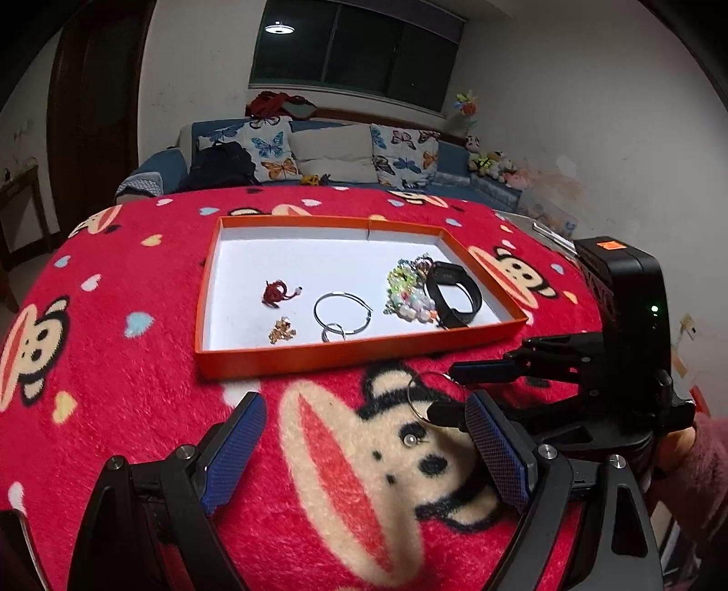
Operator: I'm trying to tell which is farther from the camera, pixel column 141, row 438 or pixel column 264, row 115. Format: JSON
Robot: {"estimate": "pixel column 264, row 115"}
Operator: Less than 10 centimetres from the camera: is that where pixel column 365, row 381 is? Format: JSON
Robot: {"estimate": false}
Operator: Would pixel column 401, row 480 be more than 6 centimetres from the camera in this shot? Format: JSON
Robot: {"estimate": true}
Operator: What is the true 3D distance from pixel column 294, row 264 to pixel column 500, row 367? Measure in centimeters. Format: JSON
Robot: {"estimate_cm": 21.5}
Operator: Give me the depth of pixel column 500, row 367. Measure in centimeters. Format: JSON
Robot: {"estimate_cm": 19.0}
Operator: What is the depth value of pixel column 322, row 270? Measure in centimeters. Format: JSON
Robot: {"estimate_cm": 28.0}
